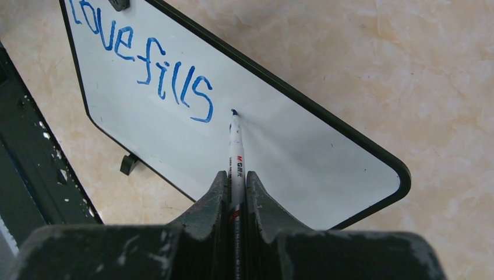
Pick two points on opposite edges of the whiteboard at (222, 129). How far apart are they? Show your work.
True span ≈ 30.0 cm
Edges: (66, 26), (358, 220)
Span in the image = sqrt((358 - 66)^2 + (220 - 26)^2) = 351 px
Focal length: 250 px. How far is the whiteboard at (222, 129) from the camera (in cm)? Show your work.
Distance = focal length * true span / span in the image = 250 * 30.0 / 351 = 21.4 cm
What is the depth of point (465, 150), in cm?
31.5
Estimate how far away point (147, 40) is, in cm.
18.7
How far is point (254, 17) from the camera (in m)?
0.33
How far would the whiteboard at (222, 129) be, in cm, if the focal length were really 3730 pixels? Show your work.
Distance = focal length * true span / span in the image = 3730 * 30.0 / 351 = 318.8 cm
